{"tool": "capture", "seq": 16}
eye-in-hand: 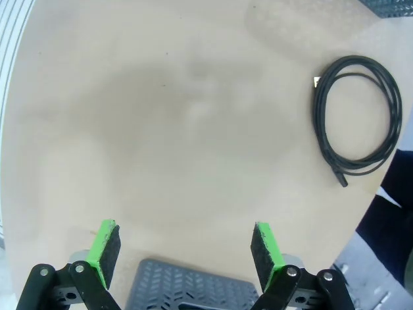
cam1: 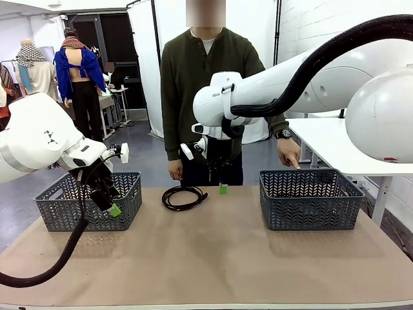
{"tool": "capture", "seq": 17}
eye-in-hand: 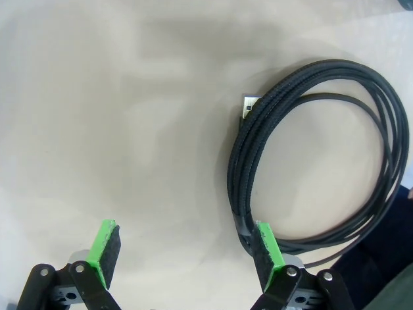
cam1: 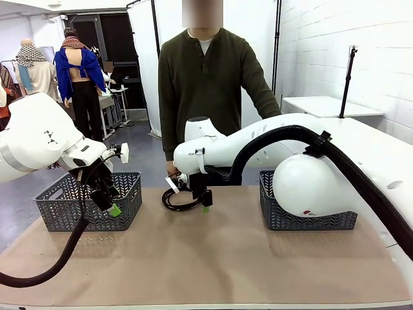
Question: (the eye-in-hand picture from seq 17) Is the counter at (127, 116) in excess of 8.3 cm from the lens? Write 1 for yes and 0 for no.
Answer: 1

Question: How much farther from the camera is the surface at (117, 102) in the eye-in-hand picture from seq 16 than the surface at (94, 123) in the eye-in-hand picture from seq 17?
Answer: 14.2 cm.

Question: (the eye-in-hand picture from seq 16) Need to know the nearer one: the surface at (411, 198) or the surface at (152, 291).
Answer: The surface at (152, 291).

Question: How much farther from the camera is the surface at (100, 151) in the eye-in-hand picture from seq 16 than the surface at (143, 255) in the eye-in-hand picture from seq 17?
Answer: 11.3 cm.

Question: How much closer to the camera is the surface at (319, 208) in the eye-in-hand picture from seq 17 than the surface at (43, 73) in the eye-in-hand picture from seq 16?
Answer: 6.6 cm.

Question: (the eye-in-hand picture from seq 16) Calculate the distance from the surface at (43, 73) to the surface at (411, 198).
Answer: 82.2 cm.

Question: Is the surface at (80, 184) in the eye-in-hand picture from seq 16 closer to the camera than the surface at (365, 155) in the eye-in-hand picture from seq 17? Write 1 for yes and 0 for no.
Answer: 0

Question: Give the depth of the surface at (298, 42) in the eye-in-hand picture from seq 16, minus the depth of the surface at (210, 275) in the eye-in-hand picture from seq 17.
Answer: 6.8 cm.

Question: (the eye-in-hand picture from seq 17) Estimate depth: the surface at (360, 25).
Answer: 12.7 cm.

